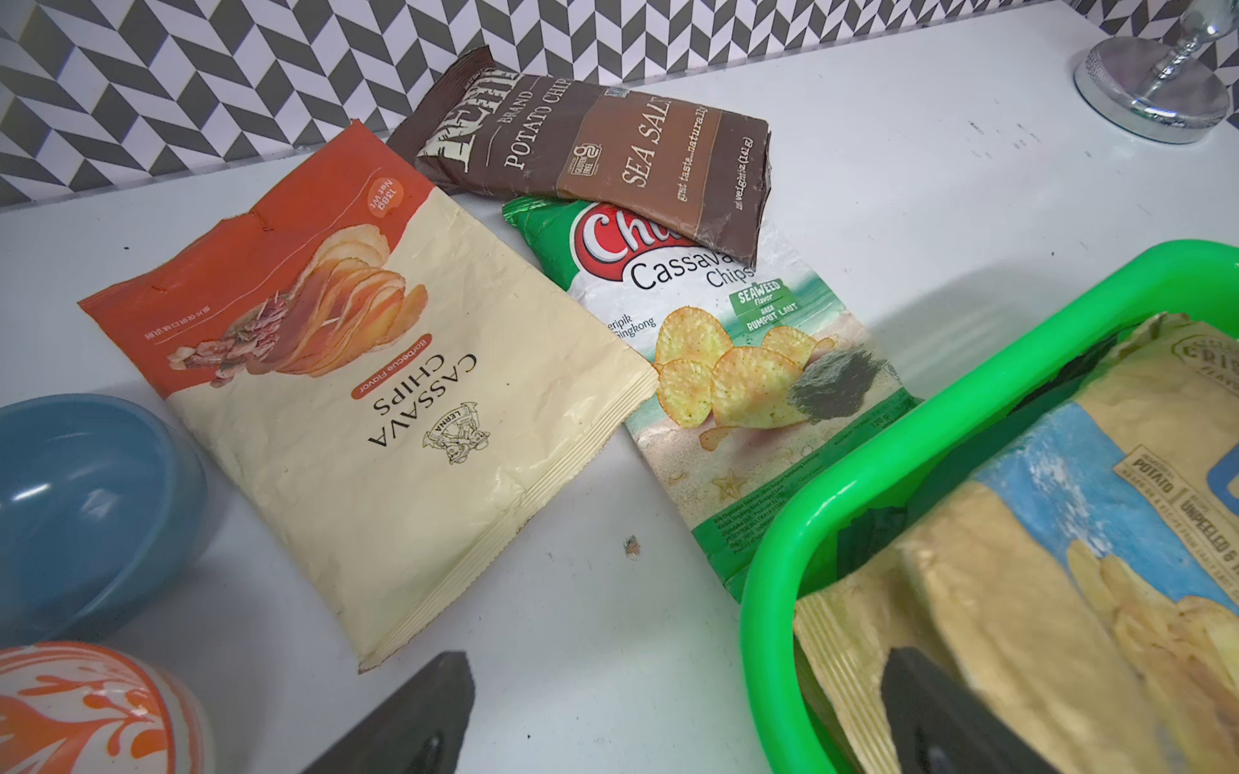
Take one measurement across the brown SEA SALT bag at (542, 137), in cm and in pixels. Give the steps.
True span: about 27.1 cm
Opposite edges: (417, 107), (767, 192)
Span in the image = sqrt((767 - 417)^2 + (192 - 107)^2) = 360 px
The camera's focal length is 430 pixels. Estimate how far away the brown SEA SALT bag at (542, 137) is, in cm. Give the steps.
Distance = focal length * true span / span in the image = 430 * 27.1 / 360 = 32.4 cm
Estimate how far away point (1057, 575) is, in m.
0.165
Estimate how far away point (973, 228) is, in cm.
35.6
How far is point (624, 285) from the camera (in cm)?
27.0
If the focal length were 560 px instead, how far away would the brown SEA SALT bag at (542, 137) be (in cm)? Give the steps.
Distance = focal length * true span / span in the image = 560 * 27.1 / 360 = 42.2 cm
